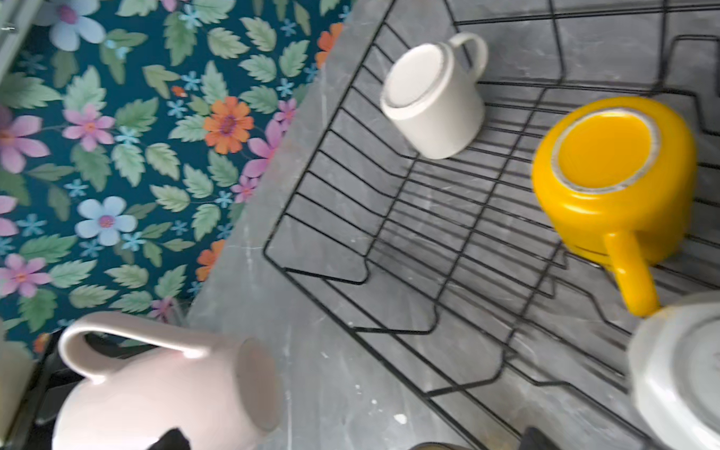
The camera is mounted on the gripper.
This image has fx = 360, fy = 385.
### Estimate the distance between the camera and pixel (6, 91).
I'd estimate 487 mm.

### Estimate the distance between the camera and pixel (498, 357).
I'd estimate 321 mm.

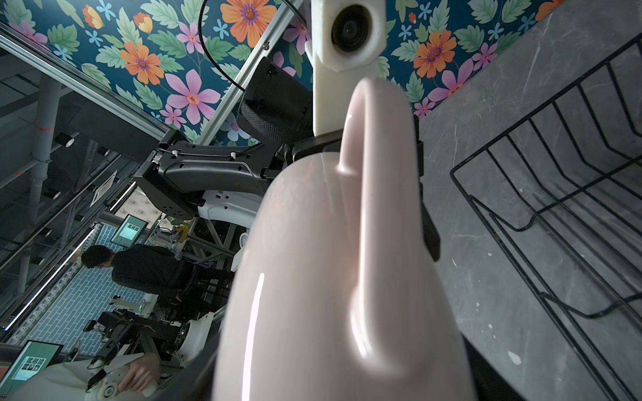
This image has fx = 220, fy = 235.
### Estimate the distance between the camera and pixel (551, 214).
I'd estimate 298 mm.

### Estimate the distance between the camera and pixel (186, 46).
I'd estimate 527 mm.

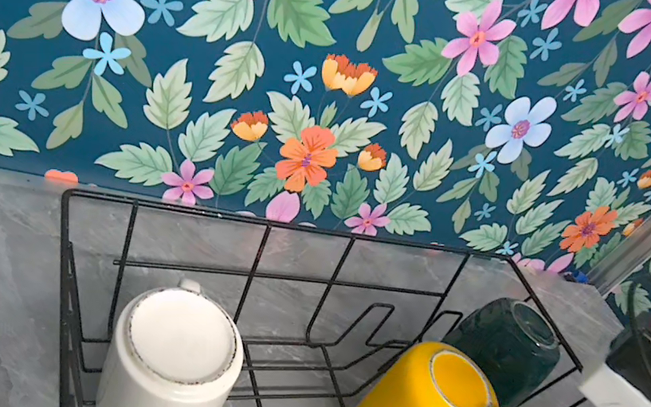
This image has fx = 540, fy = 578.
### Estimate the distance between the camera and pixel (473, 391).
I'd estimate 382 mm.

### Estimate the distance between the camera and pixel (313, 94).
I'd estimate 569 mm.

